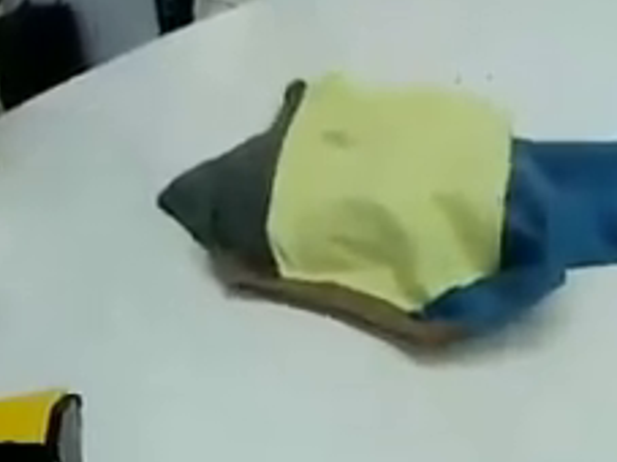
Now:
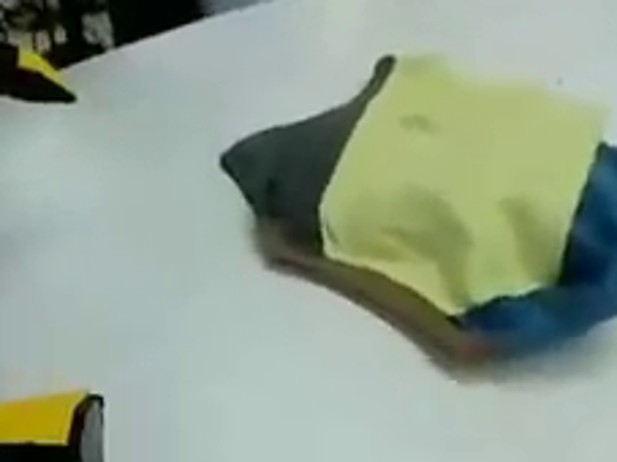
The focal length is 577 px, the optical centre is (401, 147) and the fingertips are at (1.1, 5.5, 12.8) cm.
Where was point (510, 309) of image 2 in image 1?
[463, 298]
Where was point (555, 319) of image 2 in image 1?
[504, 299]
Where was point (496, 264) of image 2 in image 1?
[442, 259]
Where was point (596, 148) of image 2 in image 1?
[511, 142]
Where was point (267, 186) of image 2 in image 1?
[211, 219]
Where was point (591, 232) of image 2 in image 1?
[522, 219]
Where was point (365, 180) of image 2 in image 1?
[303, 199]
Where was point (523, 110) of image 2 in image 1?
[433, 112]
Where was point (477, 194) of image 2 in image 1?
[409, 196]
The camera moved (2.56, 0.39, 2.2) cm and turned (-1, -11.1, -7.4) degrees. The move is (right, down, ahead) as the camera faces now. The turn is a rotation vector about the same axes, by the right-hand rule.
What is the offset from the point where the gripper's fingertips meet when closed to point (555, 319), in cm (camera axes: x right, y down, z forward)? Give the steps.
Match in image 1: (504, 299)
Lens distortion: too large to triangulate
Estimated depth ≈ 24.7 cm
Right of the camera ≈ 7.0 cm
Down from the camera ≈ 7.8 cm
From the fingertips = (right, down, depth) − fingertips = (7.0, 7.8, 24.7) − (1.1, 5.5, 12.8) = (5.9, 2.3, 11.9) cm
Between the fingers? no
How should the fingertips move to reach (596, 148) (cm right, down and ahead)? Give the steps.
Match in image 1: (511, 142)
Lens distortion: too large to triangulate
Estimated depth ≈ 33.4 cm
Right of the camera ≈ 11.8 cm
Down from the camera ≈ 0.0 cm
From the fingertips = (right, down, depth) − fingertips = (11.8, 0.0, 33.4) − (1.1, 5.5, 12.8) = (10.7, -5.5, 20.6) cm
Between the fingers? no
